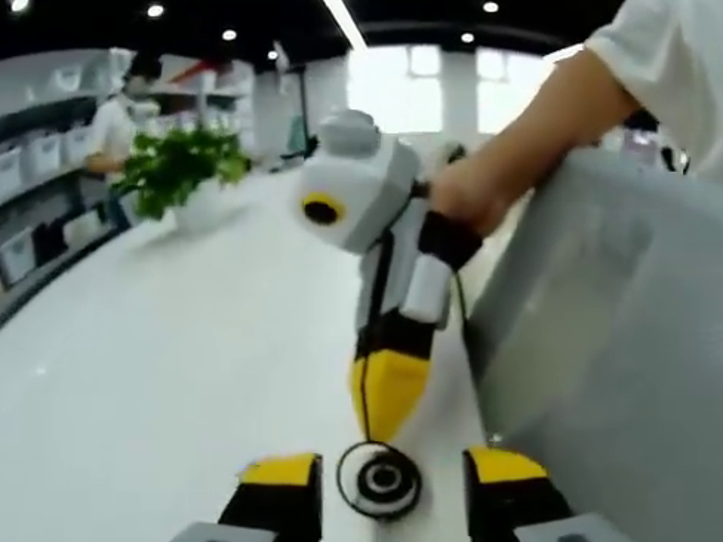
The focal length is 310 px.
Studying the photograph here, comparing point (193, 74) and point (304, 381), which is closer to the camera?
point (304, 381)

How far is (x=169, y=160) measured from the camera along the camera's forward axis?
0.63 meters

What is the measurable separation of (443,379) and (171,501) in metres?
0.23

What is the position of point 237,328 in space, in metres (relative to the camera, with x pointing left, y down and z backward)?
(0.138, 0.060, -0.327)

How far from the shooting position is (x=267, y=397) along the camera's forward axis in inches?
9.10

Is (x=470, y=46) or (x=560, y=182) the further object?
(x=470, y=46)

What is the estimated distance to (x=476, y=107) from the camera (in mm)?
4275

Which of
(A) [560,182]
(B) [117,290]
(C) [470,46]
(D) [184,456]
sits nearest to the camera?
(D) [184,456]

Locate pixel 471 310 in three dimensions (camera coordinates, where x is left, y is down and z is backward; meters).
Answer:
(-0.111, 0.038, -0.302)

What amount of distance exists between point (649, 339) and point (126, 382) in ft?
1.45

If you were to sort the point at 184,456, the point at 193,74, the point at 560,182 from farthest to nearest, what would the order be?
the point at 193,74 → the point at 560,182 → the point at 184,456

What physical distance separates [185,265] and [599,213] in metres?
0.62

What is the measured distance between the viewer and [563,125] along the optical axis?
19.8cm

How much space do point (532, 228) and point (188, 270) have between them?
53.4cm

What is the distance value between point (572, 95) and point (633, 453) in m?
0.26

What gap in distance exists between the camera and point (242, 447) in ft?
0.61

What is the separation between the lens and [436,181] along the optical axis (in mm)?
209

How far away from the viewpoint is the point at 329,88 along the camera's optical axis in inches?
177.65

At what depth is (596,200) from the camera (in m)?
0.18

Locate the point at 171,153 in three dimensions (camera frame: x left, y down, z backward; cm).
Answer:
(46.6, -30.0, -63.4)

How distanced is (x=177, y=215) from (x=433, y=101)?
468.3 cm

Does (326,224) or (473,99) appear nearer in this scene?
(326,224)

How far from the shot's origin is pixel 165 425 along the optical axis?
0.669ft
